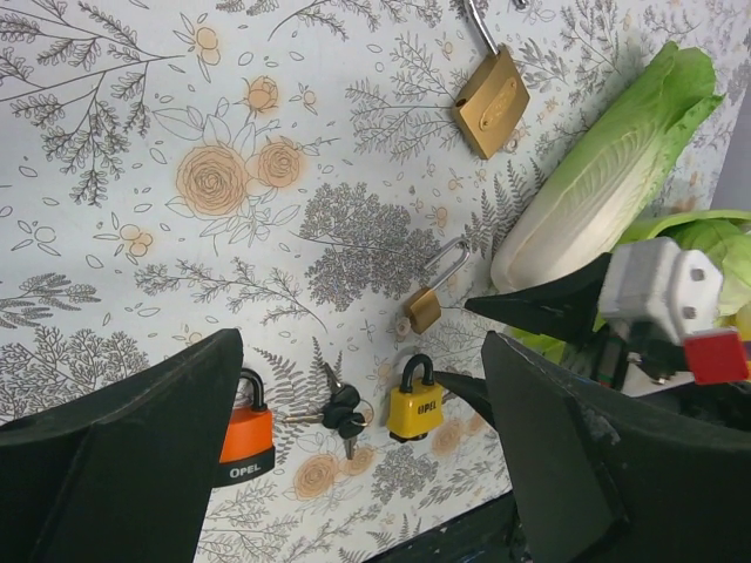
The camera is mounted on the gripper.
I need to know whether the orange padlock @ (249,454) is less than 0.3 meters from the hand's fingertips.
Yes.
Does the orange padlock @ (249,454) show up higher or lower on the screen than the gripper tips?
The orange padlock @ (249,454) is lower in the picture.
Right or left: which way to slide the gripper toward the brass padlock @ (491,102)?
In this image, the brass padlock @ (491,102) sits on the gripper's right.
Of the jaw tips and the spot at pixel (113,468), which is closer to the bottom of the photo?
The spot at pixel (113,468) is closer to the bottom edge than the jaw tips.
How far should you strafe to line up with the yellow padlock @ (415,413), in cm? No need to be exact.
The side offset from the fingertips to the yellow padlock @ (415,413) works out to 4 centimeters to the right.
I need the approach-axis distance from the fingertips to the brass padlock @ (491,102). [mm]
The along-axis distance from the fingertips to the brass padlock @ (491,102) works out to 236 millimeters.
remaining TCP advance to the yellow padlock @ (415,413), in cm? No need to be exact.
For the fingertips to be even with the yellow padlock @ (415,413), the arm must advance 7 centimeters.
